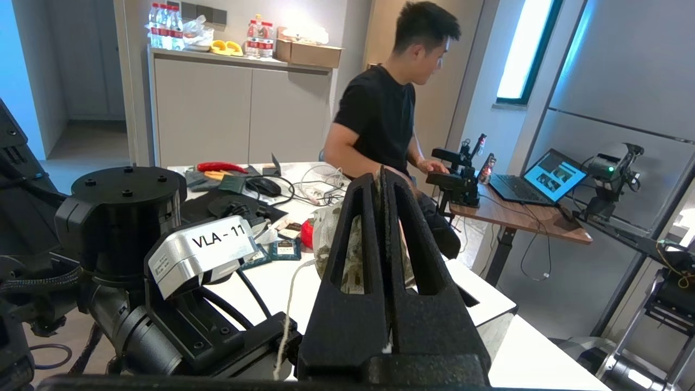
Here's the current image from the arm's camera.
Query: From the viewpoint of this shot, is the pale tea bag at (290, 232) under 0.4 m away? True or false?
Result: false
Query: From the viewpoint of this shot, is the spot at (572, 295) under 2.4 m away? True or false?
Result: true
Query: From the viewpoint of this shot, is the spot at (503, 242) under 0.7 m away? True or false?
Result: false
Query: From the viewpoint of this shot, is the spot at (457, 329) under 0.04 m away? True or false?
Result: false
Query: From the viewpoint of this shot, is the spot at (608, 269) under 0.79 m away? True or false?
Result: false
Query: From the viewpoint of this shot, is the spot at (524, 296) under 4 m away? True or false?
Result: true
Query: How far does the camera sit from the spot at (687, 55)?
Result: about 1.27 m
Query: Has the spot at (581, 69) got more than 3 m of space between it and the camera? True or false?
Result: false
